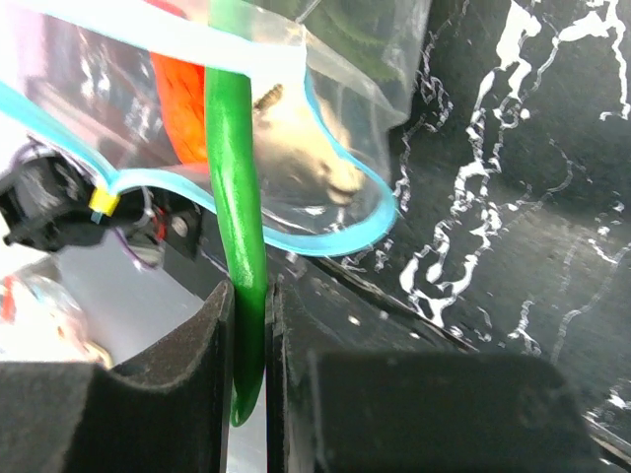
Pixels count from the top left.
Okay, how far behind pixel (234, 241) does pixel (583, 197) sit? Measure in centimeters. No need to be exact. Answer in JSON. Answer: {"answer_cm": 11}
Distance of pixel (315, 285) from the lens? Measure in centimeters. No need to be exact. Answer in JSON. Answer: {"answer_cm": 36}
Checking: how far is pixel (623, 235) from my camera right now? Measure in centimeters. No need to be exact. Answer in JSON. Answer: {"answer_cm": 23}
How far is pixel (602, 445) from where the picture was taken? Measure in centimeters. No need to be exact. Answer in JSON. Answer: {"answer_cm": 26}
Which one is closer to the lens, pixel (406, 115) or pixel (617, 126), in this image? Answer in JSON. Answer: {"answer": "pixel (617, 126)"}
